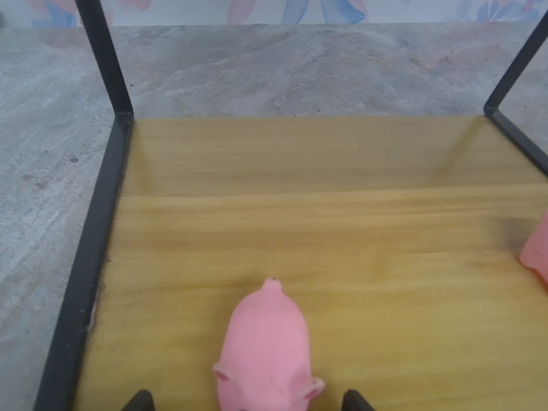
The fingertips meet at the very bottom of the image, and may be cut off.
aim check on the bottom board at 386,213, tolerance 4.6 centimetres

nope

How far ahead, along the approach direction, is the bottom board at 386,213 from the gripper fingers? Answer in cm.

roughly 8.7 centimetres

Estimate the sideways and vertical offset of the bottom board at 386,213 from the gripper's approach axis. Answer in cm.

right 8.0 centimetres, up 3.1 centimetres

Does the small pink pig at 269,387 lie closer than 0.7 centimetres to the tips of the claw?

nope

